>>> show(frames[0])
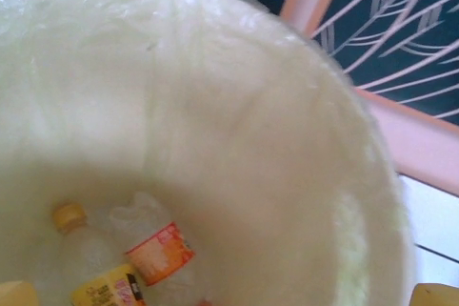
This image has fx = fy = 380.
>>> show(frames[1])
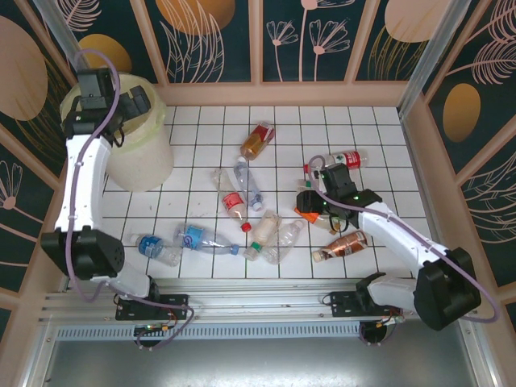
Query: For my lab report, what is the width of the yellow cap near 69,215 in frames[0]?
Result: ~1.2 inches
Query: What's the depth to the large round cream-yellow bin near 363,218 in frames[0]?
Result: ~7.0 inches
